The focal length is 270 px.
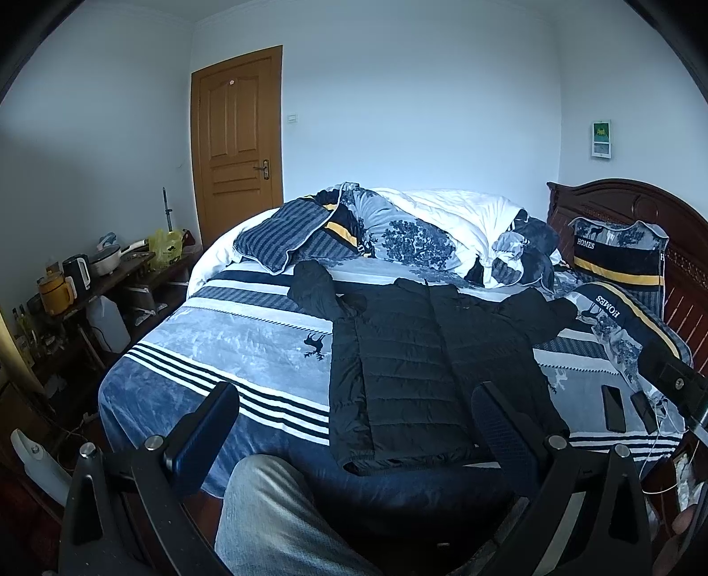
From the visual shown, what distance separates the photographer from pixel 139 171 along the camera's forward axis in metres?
1.580

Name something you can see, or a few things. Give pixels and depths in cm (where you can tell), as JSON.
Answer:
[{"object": "blue striped bed", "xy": [229, 351]}, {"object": "rumpled duvet", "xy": [425, 225], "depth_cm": 113.8}, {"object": "cluttered side table", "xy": [109, 282]}, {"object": "wooden door", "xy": [238, 141], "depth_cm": 219.3}, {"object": "black quilted puffer jacket", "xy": [425, 368]}]

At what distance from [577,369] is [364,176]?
6.831ft

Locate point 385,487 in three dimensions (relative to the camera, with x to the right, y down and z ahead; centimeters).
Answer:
(4.5, 27.6, 30.5)

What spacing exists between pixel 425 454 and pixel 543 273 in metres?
1.023

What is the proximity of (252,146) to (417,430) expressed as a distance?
2.612 meters

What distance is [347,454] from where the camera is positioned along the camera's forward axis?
328 mm

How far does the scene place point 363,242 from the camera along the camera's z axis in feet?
4.169

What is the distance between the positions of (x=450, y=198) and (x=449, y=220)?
0.230 meters

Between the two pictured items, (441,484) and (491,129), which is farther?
(491,129)

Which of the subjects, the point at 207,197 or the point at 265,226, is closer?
the point at 265,226

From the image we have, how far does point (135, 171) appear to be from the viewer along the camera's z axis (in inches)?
60.45

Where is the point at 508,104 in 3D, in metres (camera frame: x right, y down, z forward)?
(1.316, -1.611, 1.688)

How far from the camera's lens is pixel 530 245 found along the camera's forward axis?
1032mm

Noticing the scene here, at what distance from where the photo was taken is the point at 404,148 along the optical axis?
6.654 ft

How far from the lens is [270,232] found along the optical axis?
1.132 metres

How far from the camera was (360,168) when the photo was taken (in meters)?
2.147

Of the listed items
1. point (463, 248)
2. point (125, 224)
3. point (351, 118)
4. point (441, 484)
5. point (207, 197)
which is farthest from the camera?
point (207, 197)
